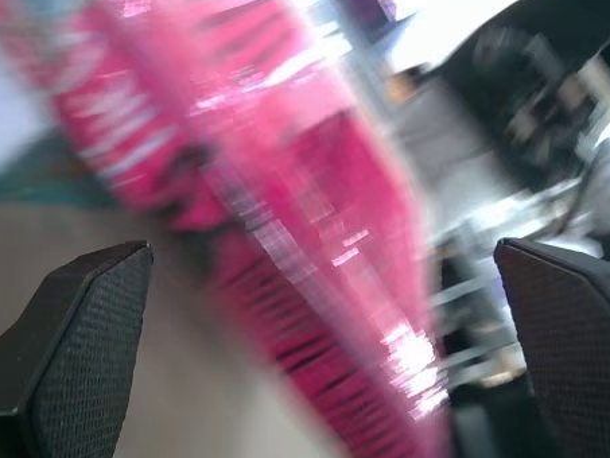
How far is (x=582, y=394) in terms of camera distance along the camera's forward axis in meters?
0.076

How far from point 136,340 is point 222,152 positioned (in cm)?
3.8

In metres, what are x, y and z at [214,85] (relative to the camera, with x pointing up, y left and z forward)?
(0.028, 0.018, 0.103)

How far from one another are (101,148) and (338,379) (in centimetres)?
7.1

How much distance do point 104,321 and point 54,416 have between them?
1.8 cm

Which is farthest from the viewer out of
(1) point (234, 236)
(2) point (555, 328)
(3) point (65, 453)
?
(1) point (234, 236)

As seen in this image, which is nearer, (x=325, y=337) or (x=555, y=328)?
(x=555, y=328)

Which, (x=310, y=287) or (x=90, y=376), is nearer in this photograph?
(x=90, y=376)

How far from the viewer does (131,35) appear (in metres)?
0.096

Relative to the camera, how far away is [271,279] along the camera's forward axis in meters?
0.116

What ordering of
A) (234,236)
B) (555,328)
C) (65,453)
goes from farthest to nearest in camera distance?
(234,236) → (555,328) → (65,453)

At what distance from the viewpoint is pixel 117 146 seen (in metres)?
0.100

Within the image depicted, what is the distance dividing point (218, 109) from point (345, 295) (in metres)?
0.050

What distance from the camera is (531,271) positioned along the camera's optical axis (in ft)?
0.303

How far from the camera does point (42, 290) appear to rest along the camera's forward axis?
73 mm

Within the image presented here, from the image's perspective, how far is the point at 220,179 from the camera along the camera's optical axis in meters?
0.103

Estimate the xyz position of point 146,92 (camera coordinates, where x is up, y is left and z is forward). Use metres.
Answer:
(0.026, 0.030, 0.098)

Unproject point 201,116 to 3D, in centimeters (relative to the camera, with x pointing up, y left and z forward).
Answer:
(2.1, 2.0, 10.0)

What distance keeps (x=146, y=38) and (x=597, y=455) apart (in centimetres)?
9.9

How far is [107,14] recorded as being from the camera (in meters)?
0.095

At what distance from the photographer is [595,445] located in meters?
0.073

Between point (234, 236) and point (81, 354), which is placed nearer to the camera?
point (81, 354)

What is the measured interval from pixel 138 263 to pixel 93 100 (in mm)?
32
